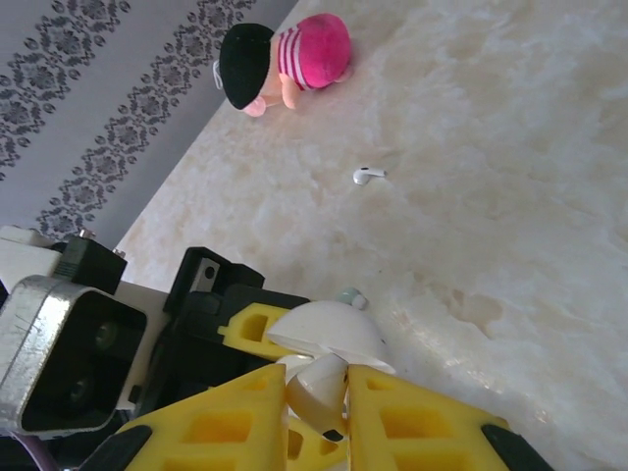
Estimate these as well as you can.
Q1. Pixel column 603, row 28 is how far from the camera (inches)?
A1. Looks like 12.7 inches.

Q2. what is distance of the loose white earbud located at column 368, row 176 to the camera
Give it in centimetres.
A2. Approximately 39.5 centimetres.

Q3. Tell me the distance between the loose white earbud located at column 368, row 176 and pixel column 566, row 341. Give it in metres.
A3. Around 0.225 metres, point to point.

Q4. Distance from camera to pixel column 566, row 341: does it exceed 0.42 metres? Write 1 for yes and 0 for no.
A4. 0

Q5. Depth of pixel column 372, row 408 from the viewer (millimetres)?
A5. 70 millimetres.

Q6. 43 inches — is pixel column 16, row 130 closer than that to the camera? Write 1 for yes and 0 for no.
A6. 1

